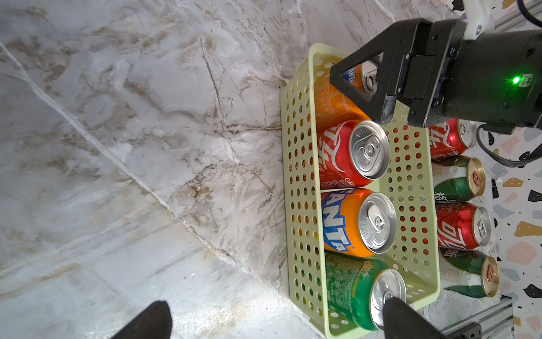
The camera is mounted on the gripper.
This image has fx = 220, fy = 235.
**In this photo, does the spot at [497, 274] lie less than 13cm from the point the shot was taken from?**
No.

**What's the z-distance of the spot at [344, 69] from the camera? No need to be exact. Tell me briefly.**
Looks like 21cm.

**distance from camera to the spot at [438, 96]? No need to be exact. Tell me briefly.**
Somewhere near 17cm.

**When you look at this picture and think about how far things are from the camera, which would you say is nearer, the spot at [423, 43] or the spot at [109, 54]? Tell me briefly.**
the spot at [423, 43]

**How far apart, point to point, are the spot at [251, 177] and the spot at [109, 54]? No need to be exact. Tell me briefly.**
18cm

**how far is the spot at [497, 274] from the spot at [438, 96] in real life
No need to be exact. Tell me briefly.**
That's roughly 32cm.

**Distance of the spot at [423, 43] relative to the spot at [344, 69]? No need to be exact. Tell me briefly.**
About 6cm, straight-line.

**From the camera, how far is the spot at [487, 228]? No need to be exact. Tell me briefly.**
Looks like 31cm.

